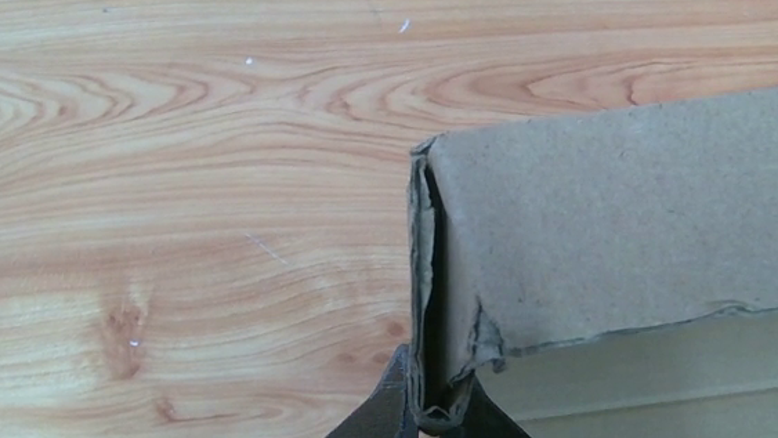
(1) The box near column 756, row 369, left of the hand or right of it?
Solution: right
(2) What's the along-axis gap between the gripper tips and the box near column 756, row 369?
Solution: 0.018 m
